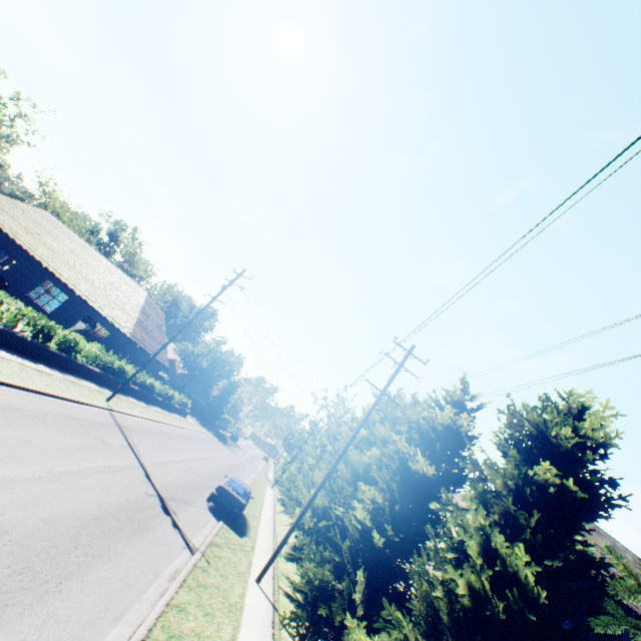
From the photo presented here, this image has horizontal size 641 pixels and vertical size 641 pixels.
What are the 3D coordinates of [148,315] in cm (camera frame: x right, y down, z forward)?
(-1738, -46, 3244)

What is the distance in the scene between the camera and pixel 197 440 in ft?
109

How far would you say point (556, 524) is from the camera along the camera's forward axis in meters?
6.25

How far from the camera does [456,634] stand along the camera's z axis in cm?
547

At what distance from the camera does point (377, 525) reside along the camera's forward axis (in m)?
10.4

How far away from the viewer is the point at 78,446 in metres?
11.2

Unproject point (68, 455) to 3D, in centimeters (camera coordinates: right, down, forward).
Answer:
(-793, 424, 1009)

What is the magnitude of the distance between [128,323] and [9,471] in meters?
22.8

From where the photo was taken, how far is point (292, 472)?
118ft

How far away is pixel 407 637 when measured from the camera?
17.7ft

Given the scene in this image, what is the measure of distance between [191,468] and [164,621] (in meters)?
15.1

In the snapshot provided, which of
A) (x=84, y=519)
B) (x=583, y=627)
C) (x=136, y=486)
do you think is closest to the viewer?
(x=583, y=627)

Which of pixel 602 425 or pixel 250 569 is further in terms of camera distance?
pixel 250 569

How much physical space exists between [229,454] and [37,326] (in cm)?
3271

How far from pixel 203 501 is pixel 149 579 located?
9.31 metres

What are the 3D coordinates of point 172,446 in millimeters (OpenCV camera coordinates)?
(-10177, 8659, 22078)

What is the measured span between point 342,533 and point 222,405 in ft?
172

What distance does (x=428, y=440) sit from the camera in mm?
11898

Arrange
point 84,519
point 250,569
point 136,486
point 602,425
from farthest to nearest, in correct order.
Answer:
point 250,569
point 136,486
point 84,519
point 602,425

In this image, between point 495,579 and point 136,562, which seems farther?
point 136,562

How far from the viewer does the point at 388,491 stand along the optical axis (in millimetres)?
11094

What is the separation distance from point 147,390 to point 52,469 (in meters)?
23.5
